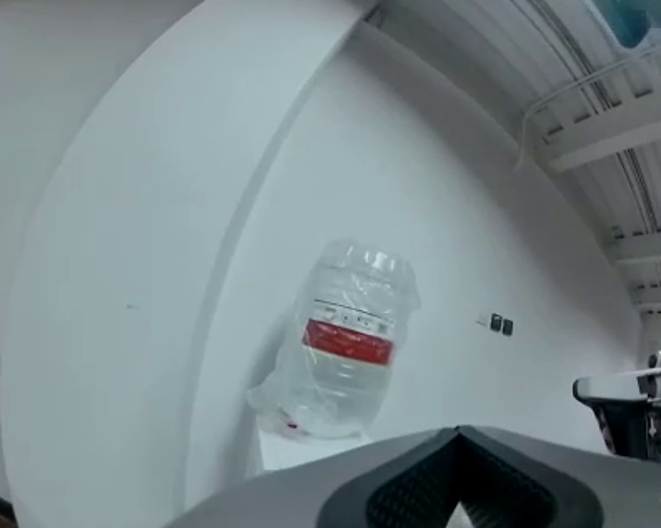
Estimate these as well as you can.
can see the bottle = Yes.
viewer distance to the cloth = No cloth visible.
